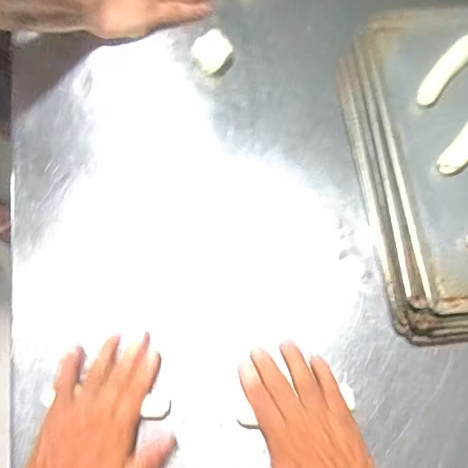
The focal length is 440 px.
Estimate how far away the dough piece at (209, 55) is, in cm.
53.3
